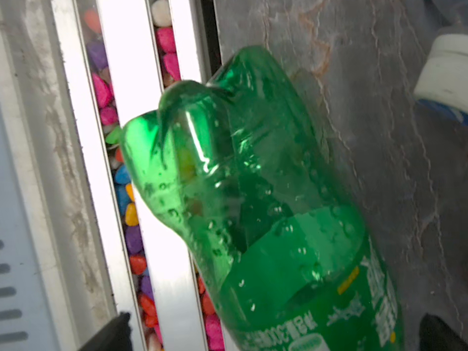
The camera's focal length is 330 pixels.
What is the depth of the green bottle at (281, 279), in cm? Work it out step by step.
Real size ≈ 5.3 cm
Edges: (218, 314), (368, 232)
Size in pixels = sqrt((368 - 218)^2 + (314 - 232)^2) = 171 px
Distance = focal length * real size / size in pixels = 330 * 5.3 / 171 = 10.2 cm
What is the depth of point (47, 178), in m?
0.148
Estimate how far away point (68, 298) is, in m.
0.156
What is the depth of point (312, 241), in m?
0.096
